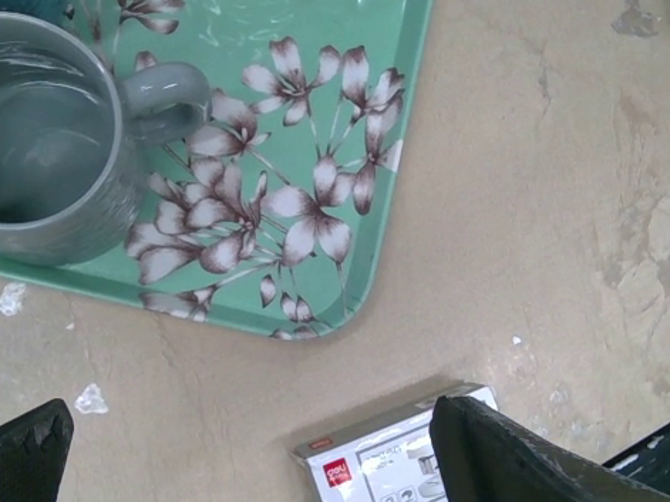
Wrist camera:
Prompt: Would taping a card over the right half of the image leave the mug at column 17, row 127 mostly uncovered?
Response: yes

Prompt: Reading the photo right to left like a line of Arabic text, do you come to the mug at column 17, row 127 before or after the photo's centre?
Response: after

